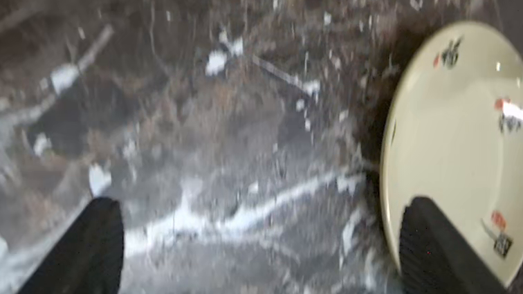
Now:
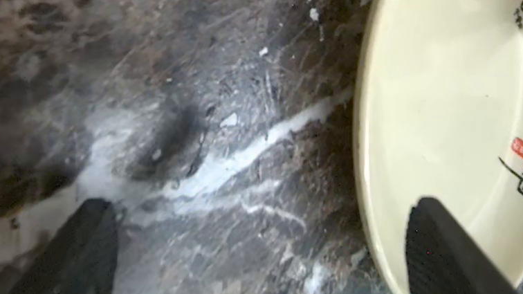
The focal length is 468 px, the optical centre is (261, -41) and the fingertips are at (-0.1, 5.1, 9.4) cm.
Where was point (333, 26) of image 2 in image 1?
[320, 132]
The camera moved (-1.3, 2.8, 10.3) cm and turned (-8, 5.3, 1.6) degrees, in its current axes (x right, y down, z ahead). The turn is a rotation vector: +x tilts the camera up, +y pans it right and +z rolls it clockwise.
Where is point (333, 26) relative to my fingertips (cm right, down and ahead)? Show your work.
Match in image 1: (320, 132)
Lens distortion: small
Without the rotation = (320, 132) rotated by (8, -5.3, -1.6) degrees = (279, 59)
Shift in x = 279 - 333 = -54 px
Pixels from centre = 279 - 261 = 18 px
Depth = (focal length * move right - pixels from centre * move ahead) / shift = (468 * (-1.3) - 18 * 10.3) / (-54) = (-608.4 - 185.4) / (-54) = -793.8 / (-54) = 14.7 cm
Right of the camera = (x - centre x) * depth / focal length = (333 - 261) * 14.7 / 468 = 2.3 cm
Down from the camera = (y - centre y) * depth / focal length = (26 - (-41)) * 14.7 / 468 = 2.1 cm
Offset = (right, down, depth) - fingertips = (2.3, 2.1, 14.7) - (-0.1, 5.1, 9.4) = (2.4, -3.0, 5.3) cm
Between the fingers? no
